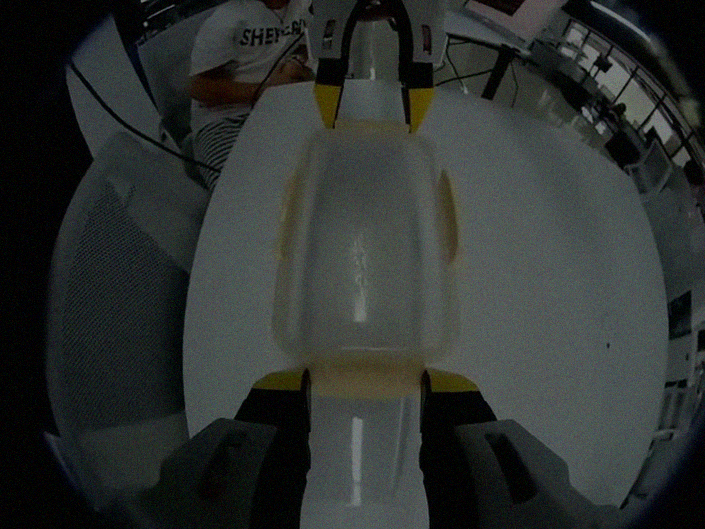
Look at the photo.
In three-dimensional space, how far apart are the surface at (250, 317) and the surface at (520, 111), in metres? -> 0.631
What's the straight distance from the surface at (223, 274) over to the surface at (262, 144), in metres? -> 0.191
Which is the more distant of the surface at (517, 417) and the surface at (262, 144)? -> surface at (262, 144)
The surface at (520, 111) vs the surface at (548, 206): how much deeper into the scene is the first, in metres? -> 0.085
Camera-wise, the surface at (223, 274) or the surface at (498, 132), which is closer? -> surface at (223, 274)
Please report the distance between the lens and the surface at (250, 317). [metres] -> 0.207
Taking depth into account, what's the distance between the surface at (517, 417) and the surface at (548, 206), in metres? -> 0.291
